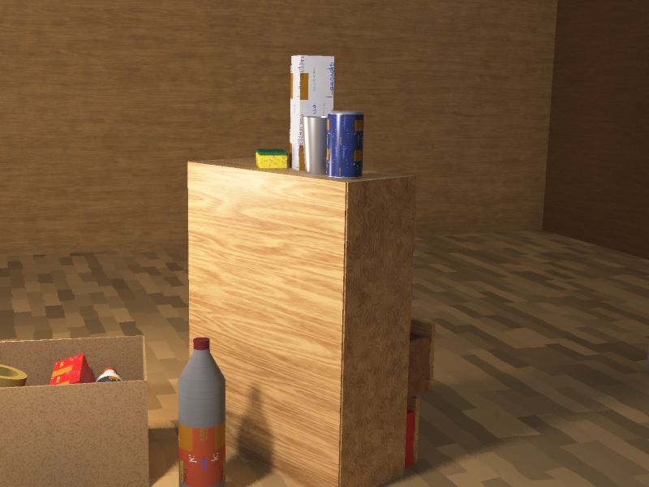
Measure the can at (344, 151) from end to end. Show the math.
Physical span ≈ 12.2 cm
Edges: (344, 179), (345, 111)
Span in the image = √((345 − 344)² + (179 − 111)²) = 68 px
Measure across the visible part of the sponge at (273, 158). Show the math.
Physical span ≈ 6.0 cm
Edges: (256, 158), (286, 158)
Span in the image = 286 − 256 = 30 px
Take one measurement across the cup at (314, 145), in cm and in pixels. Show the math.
Physical span ≈ 10.9 cm
Edges: (314, 116), (314, 174)
Span in the image = 174 − 116 = 58 px
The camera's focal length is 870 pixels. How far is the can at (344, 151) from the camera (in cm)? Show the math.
Depth = focal length × physical span / span in the image = 870 × 12.2 / 68 = 156.1 cm
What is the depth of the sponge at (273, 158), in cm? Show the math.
Depth = focal length × physical span / span in the image = 870 × 6.0 / 30 = 174.0 cm
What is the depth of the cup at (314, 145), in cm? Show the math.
Depth = focal length × physical span / span in the image = 870 × 10.9 / 58 = 163.5 cm
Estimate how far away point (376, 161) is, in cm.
436.7
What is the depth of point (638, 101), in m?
4.04
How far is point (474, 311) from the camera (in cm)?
305.1
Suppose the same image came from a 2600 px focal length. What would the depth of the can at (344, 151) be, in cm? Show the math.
Depth = focal length × physical span / span in the image = 2600 × 12.2 / 68 = 466.5 cm
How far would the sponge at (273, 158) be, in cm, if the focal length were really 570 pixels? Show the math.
Depth = focal length × physical span / span in the image = 570 × 6.0 / 30 = 114.0 cm
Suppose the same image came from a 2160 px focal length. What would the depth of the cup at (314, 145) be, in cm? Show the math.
Depth = focal length × physical span / span in the image = 2160 × 10.9 / 58 = 405.9 cm
